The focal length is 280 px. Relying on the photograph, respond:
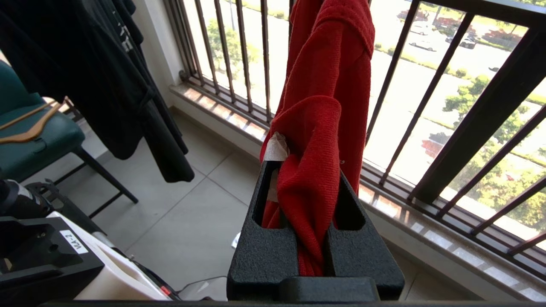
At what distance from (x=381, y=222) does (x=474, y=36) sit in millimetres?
790

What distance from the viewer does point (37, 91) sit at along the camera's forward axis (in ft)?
2.375

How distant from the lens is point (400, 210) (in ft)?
3.820

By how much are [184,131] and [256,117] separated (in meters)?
0.639

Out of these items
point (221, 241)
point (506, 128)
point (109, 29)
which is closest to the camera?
point (109, 29)

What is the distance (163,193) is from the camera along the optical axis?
1.580 meters

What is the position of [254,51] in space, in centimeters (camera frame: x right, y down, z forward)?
(-8.9, -46.8, 124.6)

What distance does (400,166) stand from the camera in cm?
113.7

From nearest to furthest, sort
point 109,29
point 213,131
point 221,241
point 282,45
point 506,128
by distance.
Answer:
point 109,29 → point 506,128 → point 282,45 → point 221,241 → point 213,131

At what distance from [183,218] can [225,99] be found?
2.275ft

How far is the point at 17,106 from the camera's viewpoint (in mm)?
1158

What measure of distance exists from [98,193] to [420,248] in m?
1.721

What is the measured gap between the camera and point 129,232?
145.1cm

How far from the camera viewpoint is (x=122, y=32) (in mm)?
675

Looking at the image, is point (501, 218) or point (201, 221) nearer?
point (501, 218)

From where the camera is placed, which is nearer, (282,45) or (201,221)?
(282,45)

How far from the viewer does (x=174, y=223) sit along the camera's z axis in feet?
4.786

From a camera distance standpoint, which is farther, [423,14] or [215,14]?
[215,14]

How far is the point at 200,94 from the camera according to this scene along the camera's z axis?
1.676 meters

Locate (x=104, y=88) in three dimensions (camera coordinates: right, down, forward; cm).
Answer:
(-49.7, -19.5, 79.9)

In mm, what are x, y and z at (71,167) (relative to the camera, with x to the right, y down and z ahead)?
(-1180, 70, 1584)

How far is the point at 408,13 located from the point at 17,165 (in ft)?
4.531

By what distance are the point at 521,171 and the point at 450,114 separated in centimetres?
26.1
